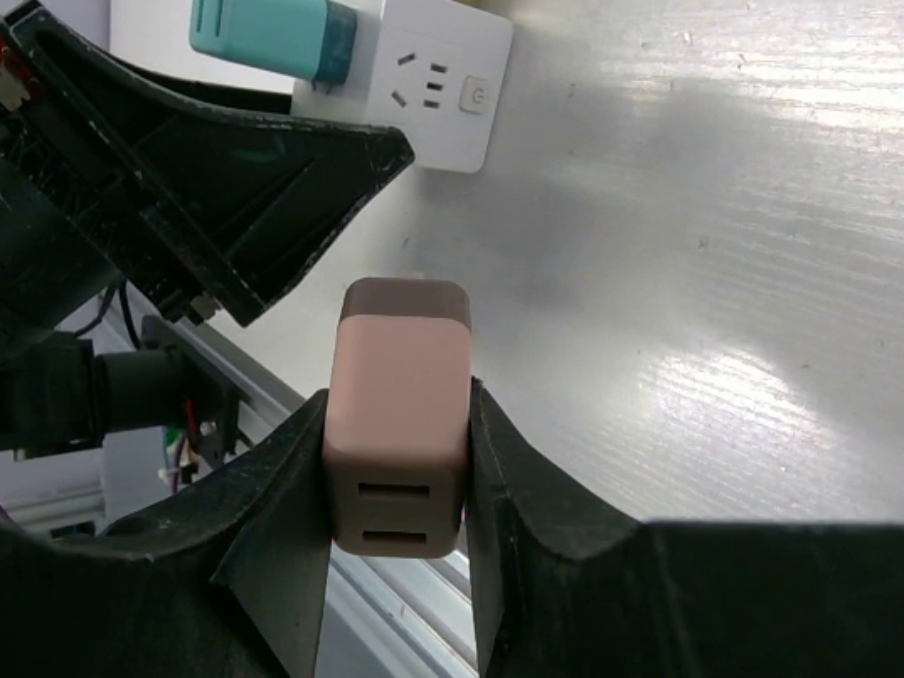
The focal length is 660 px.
Q1. Is the pink plug narrow enough for the robot's fingers, which open to 1 cm? Reply YES or NO.
A1. NO.

Q2. Relative to the camera, is the pink plug closer or farther than the cube located at [420, 79]?
A2. Closer.

Q3. Should the pink plug go down or up in the frame in order to reach the cube located at [420, 79]?
A3. Up.

